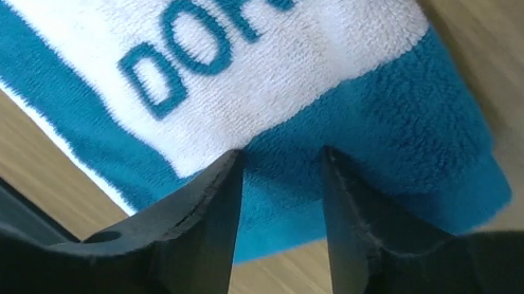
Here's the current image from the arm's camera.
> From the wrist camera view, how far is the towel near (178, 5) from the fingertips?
It's 6cm.
